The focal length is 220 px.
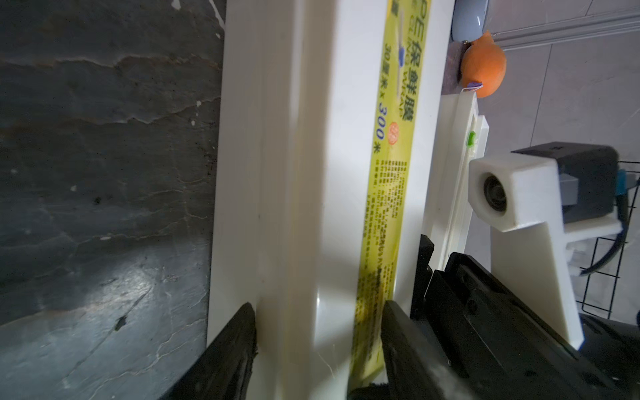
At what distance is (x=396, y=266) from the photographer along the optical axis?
102 mm

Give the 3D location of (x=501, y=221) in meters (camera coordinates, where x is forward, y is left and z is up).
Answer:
(0.100, -0.081, -0.013)

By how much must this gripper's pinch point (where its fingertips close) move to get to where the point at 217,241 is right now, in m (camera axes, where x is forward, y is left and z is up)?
(0.028, 0.056, 0.025)

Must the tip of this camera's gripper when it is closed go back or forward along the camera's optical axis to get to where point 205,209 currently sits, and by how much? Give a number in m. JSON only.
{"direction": "forward", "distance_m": 0.031}

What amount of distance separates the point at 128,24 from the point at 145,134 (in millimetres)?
40

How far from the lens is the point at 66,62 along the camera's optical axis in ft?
0.26

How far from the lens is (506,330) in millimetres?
99

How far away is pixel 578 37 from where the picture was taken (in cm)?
57.5

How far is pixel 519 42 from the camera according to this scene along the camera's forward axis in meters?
0.64

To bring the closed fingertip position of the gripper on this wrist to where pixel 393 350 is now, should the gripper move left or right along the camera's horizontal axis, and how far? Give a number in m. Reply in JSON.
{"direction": "right", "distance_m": 0.027}

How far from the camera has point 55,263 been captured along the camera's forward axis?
0.09 m

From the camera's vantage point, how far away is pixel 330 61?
61mm

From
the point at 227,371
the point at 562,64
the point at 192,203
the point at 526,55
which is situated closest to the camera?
the point at 227,371

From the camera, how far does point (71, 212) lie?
8.6cm

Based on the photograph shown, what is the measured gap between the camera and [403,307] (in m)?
0.11

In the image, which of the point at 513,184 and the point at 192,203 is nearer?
the point at 513,184

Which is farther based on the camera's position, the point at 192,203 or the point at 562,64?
the point at 562,64

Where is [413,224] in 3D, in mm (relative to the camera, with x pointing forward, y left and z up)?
(108, -45, -15)

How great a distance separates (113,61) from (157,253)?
8.0cm

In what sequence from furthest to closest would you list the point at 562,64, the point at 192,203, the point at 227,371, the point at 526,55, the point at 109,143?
the point at 526,55 → the point at 562,64 → the point at 192,203 → the point at 109,143 → the point at 227,371

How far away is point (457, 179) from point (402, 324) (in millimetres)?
309

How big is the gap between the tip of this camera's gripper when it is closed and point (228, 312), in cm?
5.1

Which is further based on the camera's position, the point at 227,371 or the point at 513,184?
the point at 513,184

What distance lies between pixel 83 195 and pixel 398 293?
14.0 centimetres

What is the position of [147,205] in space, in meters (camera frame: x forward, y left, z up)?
(0.105, 0.080, -0.006)

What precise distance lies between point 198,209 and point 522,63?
912mm
